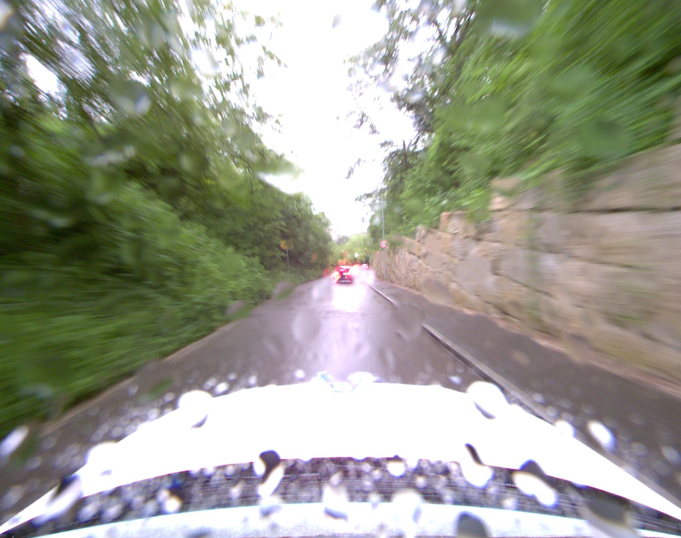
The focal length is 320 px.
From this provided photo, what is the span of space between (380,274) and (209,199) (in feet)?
53.5

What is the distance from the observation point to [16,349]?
2.97 meters

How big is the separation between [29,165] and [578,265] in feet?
29.1

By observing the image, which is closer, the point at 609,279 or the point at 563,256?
the point at 609,279

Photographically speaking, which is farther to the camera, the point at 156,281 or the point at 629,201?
the point at 156,281

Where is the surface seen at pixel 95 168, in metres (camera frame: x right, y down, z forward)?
(-4.43, -1.78, 5.74)

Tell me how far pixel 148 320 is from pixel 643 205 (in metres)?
7.28

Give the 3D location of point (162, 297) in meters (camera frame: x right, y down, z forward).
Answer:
(-3.75, 0.58, 6.77)

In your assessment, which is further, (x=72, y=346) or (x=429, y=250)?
(x=429, y=250)

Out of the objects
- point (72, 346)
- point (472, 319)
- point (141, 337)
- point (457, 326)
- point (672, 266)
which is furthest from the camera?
point (472, 319)

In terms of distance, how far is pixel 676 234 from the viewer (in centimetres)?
351

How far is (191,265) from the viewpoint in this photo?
31.7 feet

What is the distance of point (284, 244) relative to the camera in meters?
23.1

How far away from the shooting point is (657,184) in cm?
370

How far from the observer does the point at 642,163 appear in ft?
12.9

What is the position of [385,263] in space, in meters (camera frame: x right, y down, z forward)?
(3.73, -0.46, 27.26)

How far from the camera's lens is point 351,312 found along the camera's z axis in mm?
10018

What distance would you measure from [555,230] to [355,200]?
107ft

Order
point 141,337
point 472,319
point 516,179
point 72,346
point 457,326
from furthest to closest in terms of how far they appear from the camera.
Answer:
1. point 472,319
2. point 457,326
3. point 516,179
4. point 141,337
5. point 72,346

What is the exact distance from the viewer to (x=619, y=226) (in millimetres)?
4230

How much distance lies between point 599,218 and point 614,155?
84cm

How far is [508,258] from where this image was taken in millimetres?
6964

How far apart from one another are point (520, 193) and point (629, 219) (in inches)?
105
